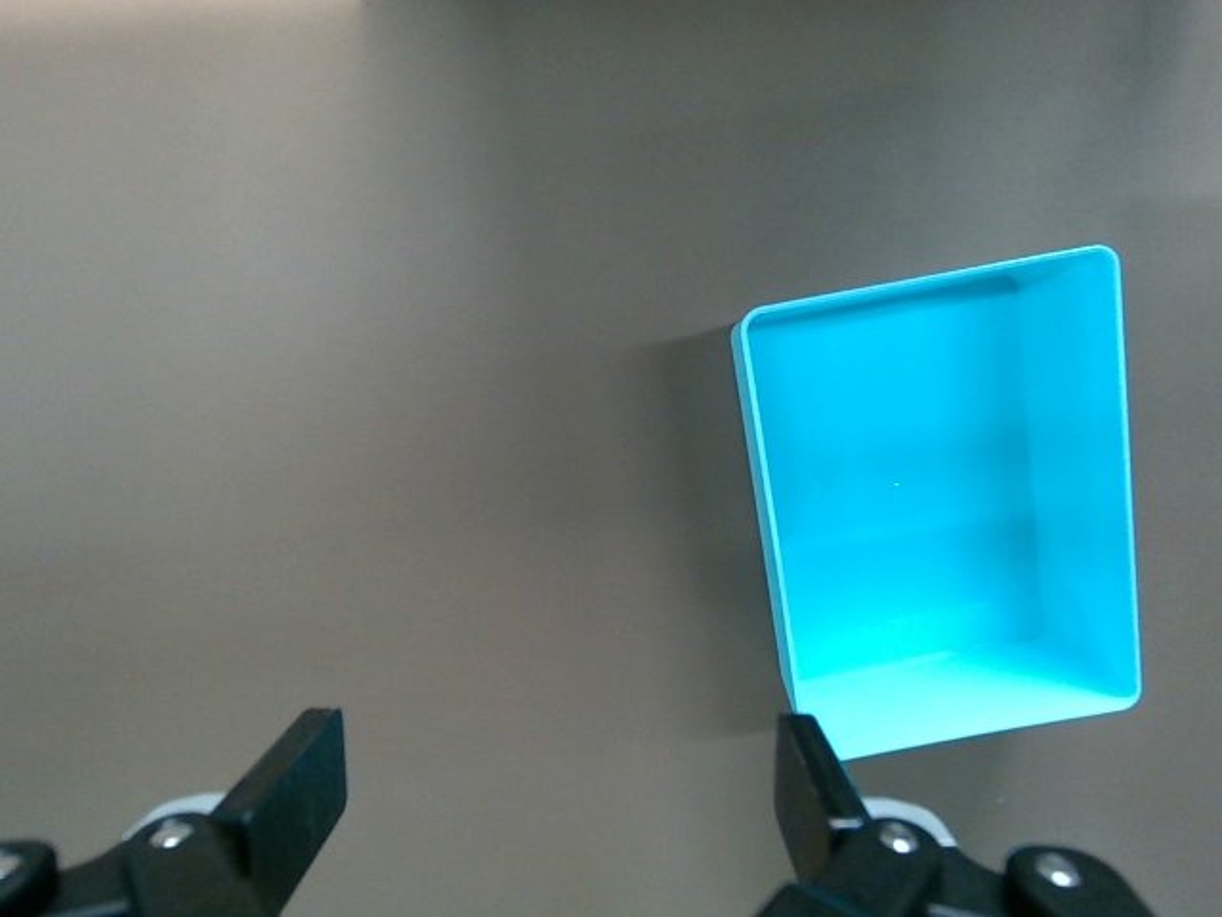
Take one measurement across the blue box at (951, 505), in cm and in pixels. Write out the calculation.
True size ≈ 24.2 cm
Edge pixels: (762, 533), (1129, 479)
Apparent size = √((1129 - 762)² + (533 - 479)²) = 371 px
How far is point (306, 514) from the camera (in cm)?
57.1
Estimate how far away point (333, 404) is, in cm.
55.8
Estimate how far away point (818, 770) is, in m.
0.12
